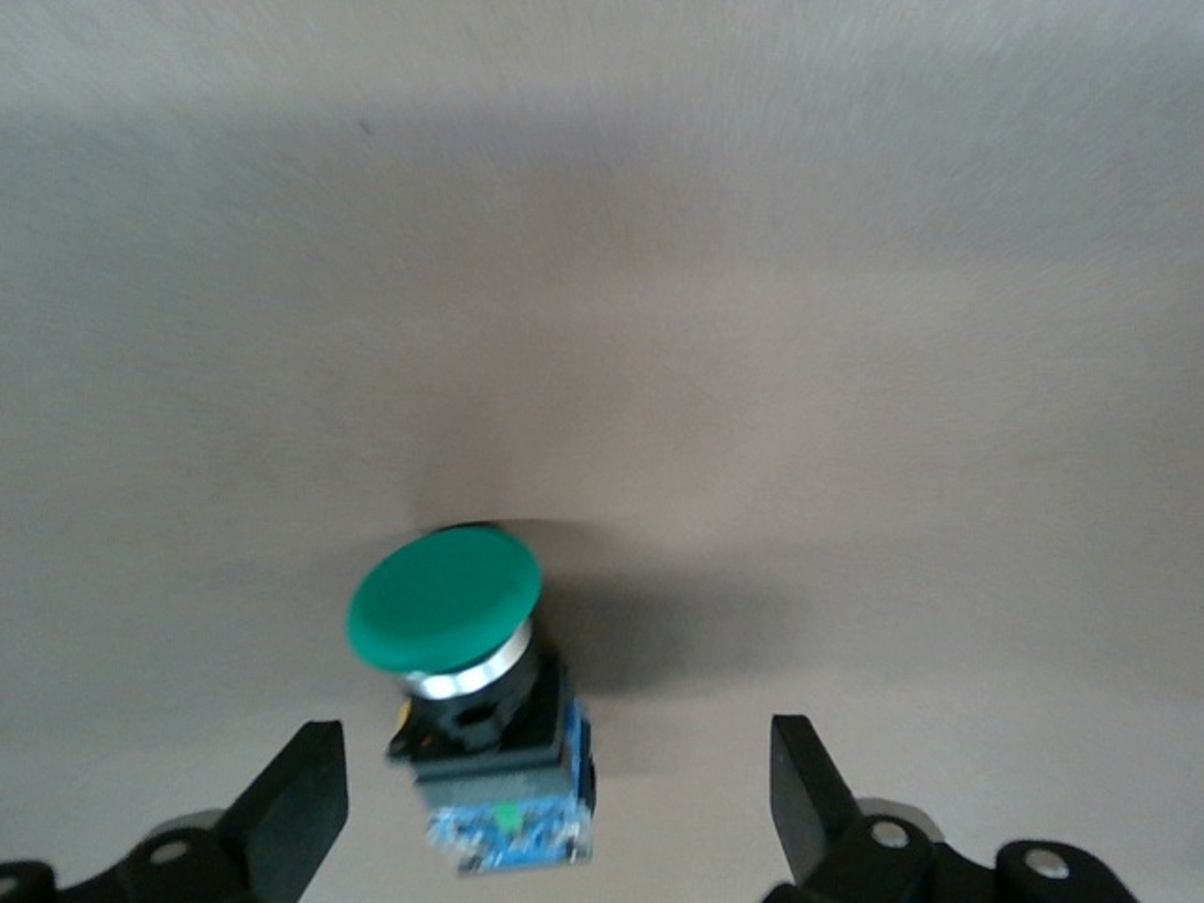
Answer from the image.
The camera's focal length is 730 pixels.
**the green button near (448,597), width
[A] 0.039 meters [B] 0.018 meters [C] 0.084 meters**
A

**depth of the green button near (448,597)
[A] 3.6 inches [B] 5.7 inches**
B

